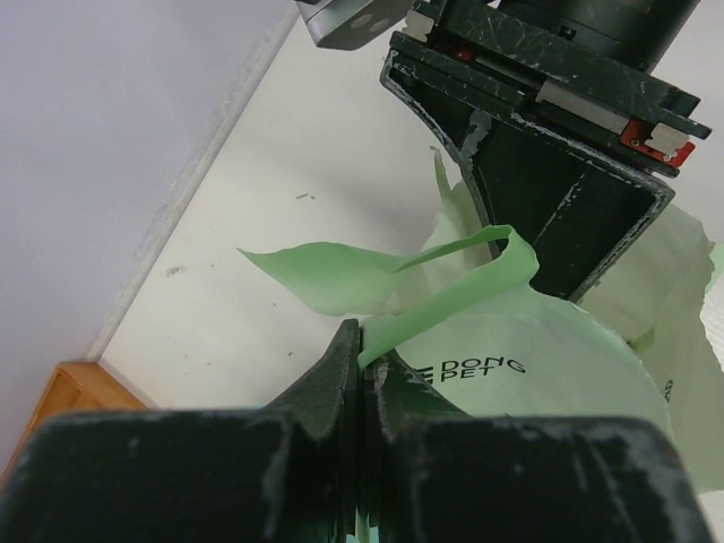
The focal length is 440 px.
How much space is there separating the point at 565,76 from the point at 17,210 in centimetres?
46.9

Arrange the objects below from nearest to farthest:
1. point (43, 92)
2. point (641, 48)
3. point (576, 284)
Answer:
point (641, 48) < point (576, 284) < point (43, 92)

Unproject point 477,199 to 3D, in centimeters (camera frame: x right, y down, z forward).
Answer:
(3.9, -2.5, 15.7)

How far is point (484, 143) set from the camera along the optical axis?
147 mm

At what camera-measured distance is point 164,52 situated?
432mm

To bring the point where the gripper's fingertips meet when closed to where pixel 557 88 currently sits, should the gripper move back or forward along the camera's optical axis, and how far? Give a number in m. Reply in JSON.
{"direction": "back", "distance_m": 0.022}

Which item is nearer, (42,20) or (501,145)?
(501,145)

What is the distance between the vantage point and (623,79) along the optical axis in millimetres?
118

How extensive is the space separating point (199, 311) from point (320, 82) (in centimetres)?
29.9

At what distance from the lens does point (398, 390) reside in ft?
0.282

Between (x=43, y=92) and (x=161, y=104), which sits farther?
(x=161, y=104)

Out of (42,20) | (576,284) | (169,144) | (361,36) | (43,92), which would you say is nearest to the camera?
(576,284)

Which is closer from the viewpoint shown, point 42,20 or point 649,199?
point 649,199

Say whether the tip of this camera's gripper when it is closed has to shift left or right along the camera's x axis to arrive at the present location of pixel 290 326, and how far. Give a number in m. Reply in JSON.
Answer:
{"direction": "left", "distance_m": 0.081}

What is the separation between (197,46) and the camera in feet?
1.495

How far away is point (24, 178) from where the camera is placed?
0.391m

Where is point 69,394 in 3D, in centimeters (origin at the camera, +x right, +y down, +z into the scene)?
(-36.1, 14.9, 52.7)

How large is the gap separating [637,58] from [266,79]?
1.580 ft

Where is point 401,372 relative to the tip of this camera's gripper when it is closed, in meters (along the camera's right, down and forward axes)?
(0.009, 0.003, -0.053)

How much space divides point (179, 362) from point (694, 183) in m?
0.539

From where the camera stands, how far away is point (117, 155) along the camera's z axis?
0.448m

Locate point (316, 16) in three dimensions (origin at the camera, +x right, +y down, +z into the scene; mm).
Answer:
(-20, -98, 168)

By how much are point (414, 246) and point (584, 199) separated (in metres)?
0.291

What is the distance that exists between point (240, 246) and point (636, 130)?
442 mm

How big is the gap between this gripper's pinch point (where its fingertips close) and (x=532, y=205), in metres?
0.072

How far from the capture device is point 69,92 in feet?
1.262

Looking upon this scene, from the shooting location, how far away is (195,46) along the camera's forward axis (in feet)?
1.491
